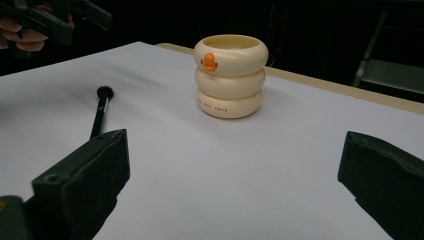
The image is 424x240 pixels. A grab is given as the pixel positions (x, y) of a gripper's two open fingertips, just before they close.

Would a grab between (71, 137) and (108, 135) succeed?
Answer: No

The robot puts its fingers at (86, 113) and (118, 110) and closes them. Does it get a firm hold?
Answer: Yes

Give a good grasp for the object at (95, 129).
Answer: [[91, 113], [114, 110]]

